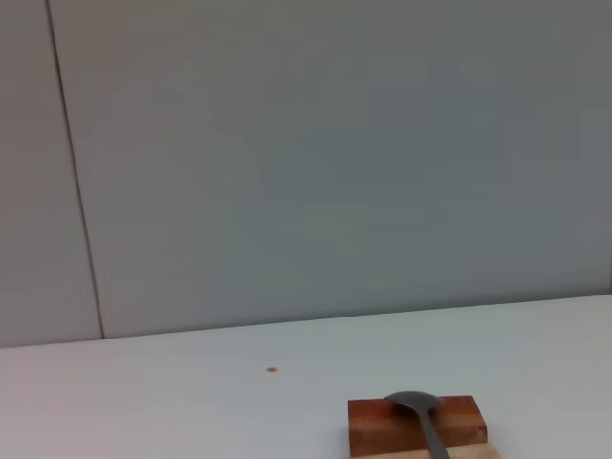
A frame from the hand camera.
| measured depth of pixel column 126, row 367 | 0.400 m. |
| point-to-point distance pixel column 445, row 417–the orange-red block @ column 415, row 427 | 0.015 m. |
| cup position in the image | Not found. |
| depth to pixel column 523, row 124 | 0.427 m. |
